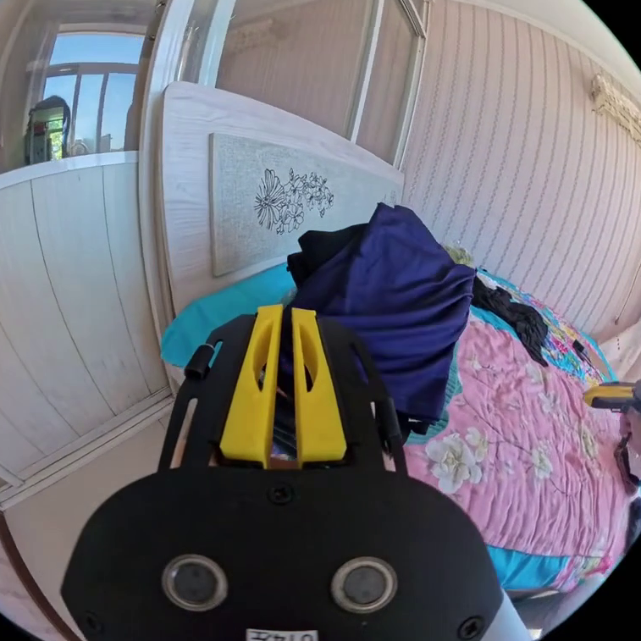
depth reading for pixel (113, 312) (millimetres) = 565
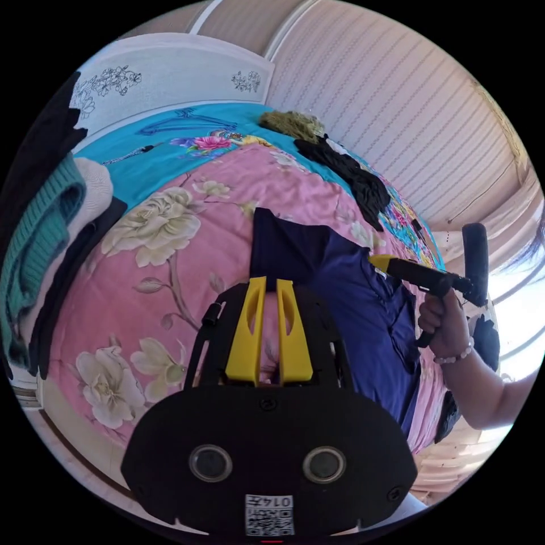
depth reading for pixel (239, 210) (millimetres) = 305
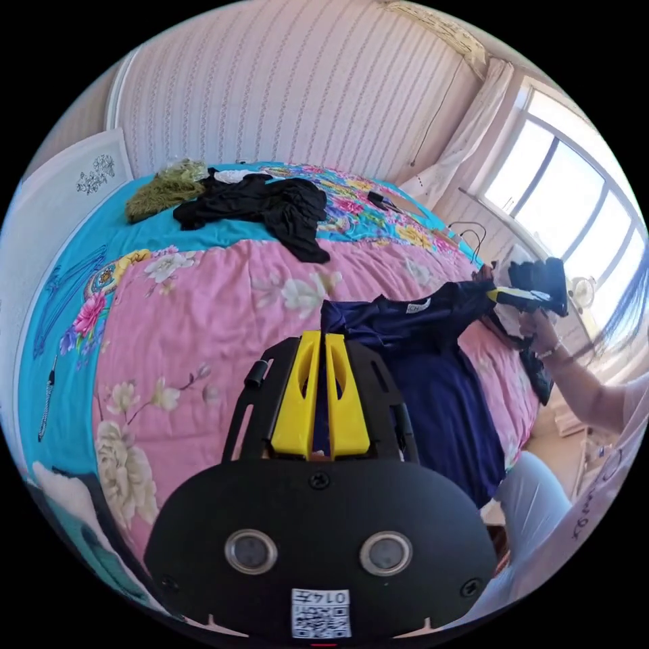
depth reading for pixel (401, 295) (millimetres) = 533
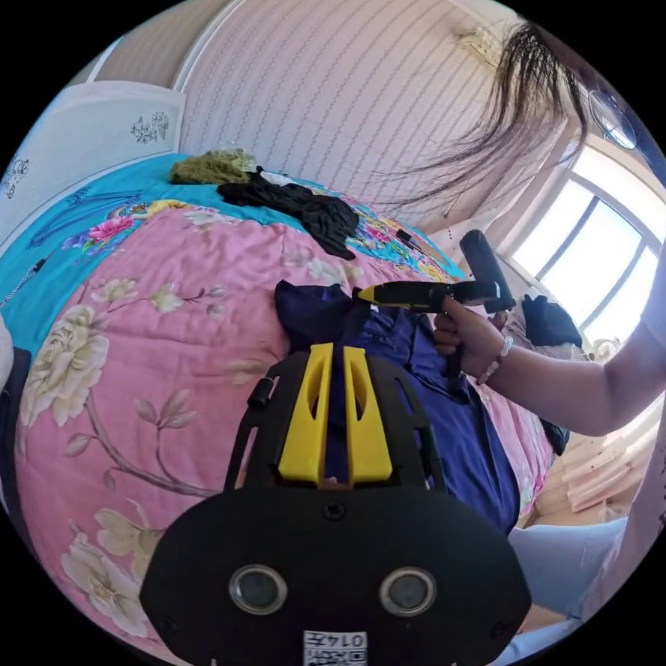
depth reading for pixel (243, 190) (millimetres) = 643
